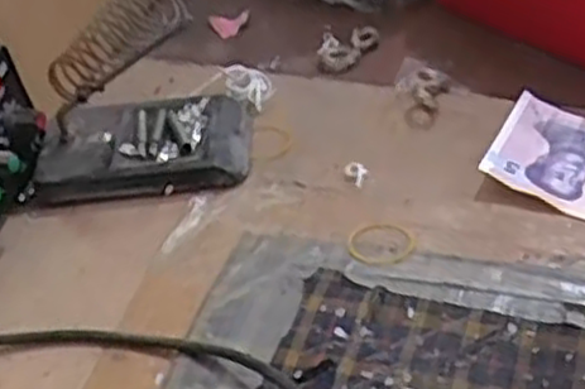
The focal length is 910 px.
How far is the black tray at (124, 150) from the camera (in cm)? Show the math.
Opposite edges: (37, 159), (252, 139)
Real span ~ 11.5 cm
Apparent span = sqrt((252 - 37)**2 + (159 - 139)**2) = 216 px
Distance from the camera = focal length * real span / apparent span = 910 * 11.5 / 216 = 48.4 cm
